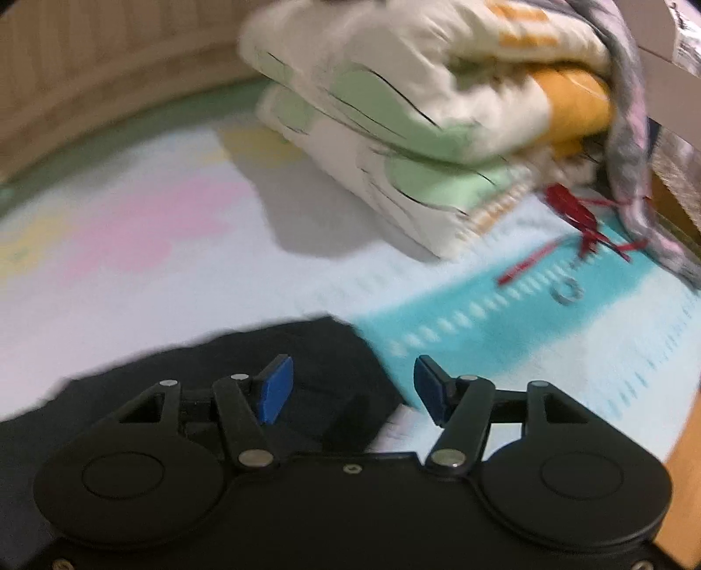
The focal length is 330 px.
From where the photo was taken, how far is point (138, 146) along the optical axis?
65.4 cm

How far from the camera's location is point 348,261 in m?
0.339

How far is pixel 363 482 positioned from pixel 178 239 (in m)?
0.416

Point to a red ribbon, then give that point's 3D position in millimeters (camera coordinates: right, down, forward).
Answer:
[574, 215], at (286, -104, 355)

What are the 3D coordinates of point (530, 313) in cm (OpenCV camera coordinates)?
(16.5, 1.8, 28.3)

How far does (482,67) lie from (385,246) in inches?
8.56

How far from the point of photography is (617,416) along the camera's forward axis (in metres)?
0.204

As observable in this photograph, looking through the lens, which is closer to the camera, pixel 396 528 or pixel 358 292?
pixel 396 528

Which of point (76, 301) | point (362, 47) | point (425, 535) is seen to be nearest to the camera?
point (425, 535)

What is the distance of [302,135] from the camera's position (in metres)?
0.406

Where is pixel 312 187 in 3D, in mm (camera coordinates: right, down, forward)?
(-63, -150, 444)

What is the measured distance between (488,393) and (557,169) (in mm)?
411

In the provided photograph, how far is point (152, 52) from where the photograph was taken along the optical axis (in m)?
0.674

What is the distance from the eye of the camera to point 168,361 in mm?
240

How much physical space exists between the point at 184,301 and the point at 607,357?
428 millimetres

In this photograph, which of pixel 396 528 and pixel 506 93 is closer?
pixel 396 528

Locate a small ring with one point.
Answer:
(568, 292)

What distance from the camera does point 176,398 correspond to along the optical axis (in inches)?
3.07

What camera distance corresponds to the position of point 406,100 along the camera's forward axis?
0.803ft

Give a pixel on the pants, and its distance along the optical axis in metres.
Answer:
(307, 347), 0.259 metres
